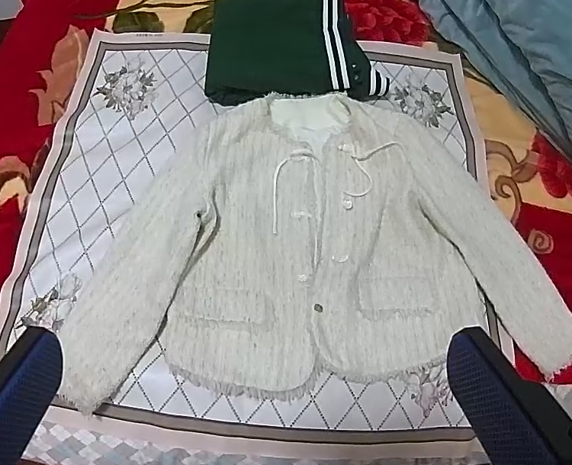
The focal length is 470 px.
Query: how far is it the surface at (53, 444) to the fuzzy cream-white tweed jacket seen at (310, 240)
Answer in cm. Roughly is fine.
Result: 53cm.
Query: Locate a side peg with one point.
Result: Not in this picture.
